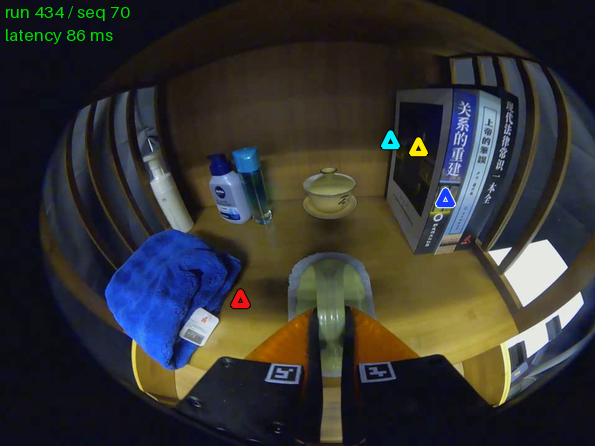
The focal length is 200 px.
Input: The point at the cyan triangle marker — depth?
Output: 317mm
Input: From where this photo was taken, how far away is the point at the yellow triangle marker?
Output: 211mm
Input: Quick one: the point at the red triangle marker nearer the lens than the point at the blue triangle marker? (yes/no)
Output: No
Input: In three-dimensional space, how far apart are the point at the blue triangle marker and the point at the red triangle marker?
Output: 285mm
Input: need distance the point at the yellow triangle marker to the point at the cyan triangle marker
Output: 125mm
